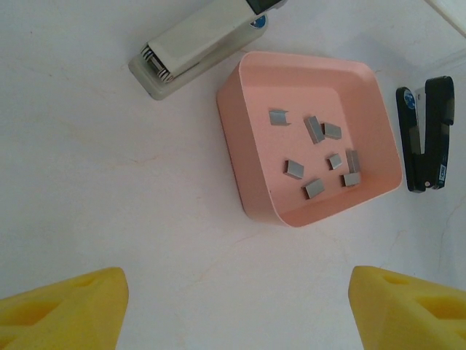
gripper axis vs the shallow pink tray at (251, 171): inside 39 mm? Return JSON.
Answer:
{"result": true}
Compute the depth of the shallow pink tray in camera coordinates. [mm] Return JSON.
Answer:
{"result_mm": 201}
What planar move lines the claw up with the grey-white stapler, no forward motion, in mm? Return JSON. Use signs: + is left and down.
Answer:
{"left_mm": 24, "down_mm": -66}
